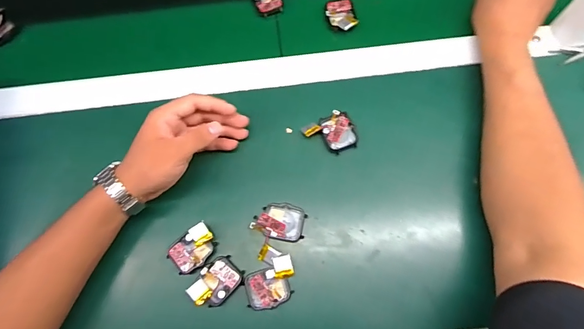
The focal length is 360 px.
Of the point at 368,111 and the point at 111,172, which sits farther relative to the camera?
the point at 368,111

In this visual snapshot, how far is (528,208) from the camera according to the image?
32.6cm

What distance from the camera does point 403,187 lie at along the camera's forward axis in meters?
0.415

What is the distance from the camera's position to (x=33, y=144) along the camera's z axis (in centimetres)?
42.0

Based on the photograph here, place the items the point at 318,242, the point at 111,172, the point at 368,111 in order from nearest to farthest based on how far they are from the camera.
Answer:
1. the point at 111,172
2. the point at 318,242
3. the point at 368,111

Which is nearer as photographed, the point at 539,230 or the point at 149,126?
the point at 539,230

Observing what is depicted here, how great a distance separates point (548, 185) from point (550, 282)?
0.287 ft

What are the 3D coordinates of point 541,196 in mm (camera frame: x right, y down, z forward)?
(224, 28, 319)

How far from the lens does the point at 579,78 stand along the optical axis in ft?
1.393

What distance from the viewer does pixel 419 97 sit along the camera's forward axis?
1.440ft

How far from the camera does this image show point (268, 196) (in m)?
0.412

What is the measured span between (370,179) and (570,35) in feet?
0.971

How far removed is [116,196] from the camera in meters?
0.346

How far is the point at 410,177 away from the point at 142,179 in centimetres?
29.2

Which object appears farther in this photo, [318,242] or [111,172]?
[318,242]

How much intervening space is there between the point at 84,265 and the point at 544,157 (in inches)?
17.63

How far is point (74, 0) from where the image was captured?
1.376 metres

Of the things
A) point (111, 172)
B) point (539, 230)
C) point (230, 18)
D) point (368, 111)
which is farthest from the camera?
point (230, 18)

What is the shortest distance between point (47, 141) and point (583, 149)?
2.046 ft

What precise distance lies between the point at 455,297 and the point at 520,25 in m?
0.305

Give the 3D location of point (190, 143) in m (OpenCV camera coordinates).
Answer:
(-0.102, -0.021, 0.356)

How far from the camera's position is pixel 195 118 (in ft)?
1.276

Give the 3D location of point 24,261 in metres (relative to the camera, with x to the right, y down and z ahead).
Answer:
(-0.247, 0.090, 0.330)
